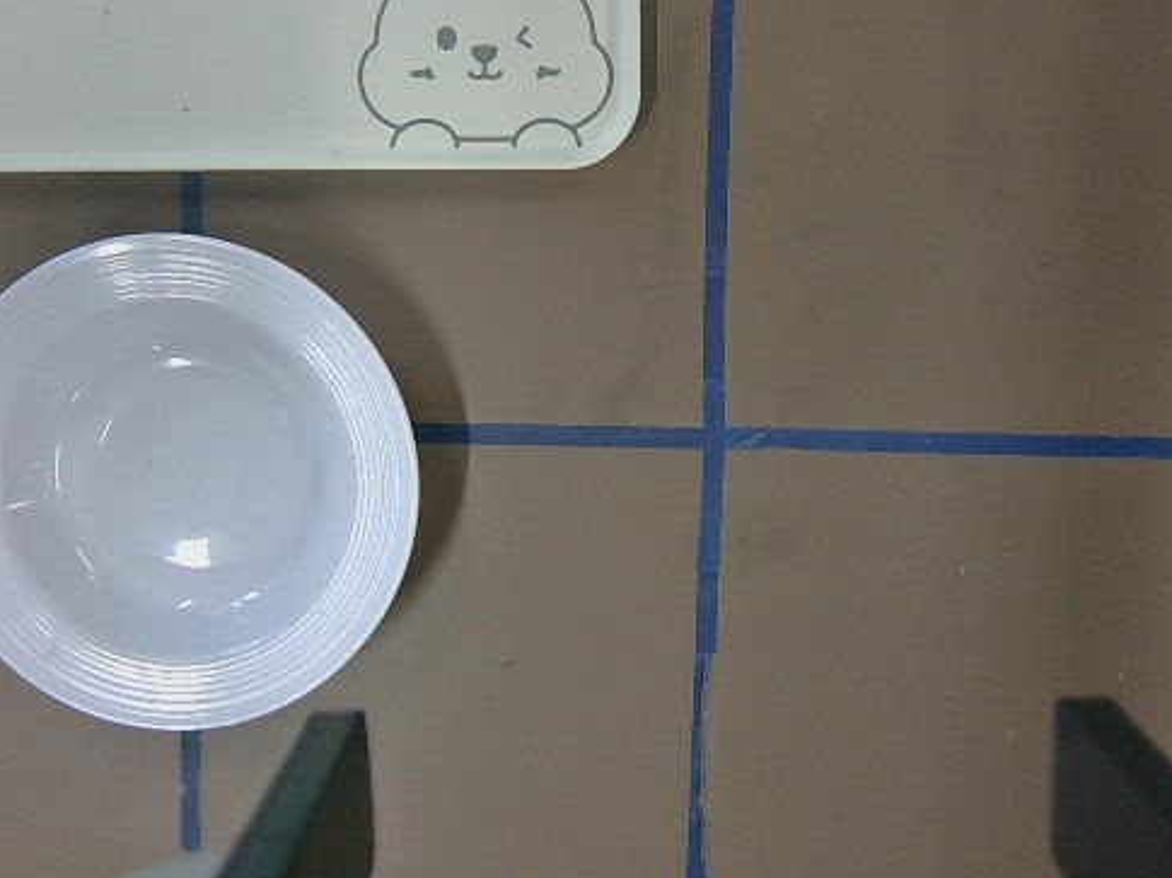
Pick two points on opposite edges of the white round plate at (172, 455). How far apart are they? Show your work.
Physical size ~ 22.1 cm
Edge pixels: (170, 235), (170, 726)
Size in the image = 726 - 235 = 491 px
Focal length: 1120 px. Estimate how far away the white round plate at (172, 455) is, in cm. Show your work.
Depth = focal length * physical size / size in the image = 1120 * 22.1 / 491 = 50.4 cm
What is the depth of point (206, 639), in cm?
51.7
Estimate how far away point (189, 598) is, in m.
0.525
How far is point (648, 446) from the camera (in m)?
0.524
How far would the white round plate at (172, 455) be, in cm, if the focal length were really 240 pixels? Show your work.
Depth = focal length * physical size / size in the image = 240 * 22.1 / 491 = 10.8 cm
